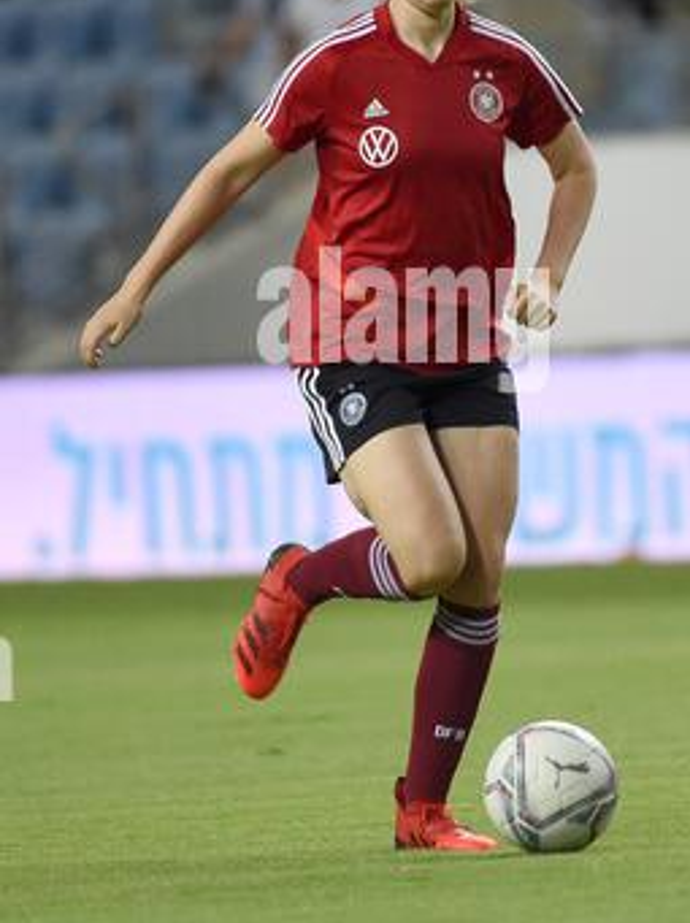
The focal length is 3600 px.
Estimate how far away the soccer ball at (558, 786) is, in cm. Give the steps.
Edge pixels: (482, 786), (618, 786)
Physical span ≈ 29.7 cm
Span in pixels = 618 - 482 = 136 px
Distance = focal length * physical span / span in pixels = 3600 * 29.7 / 136 = 786.2 cm
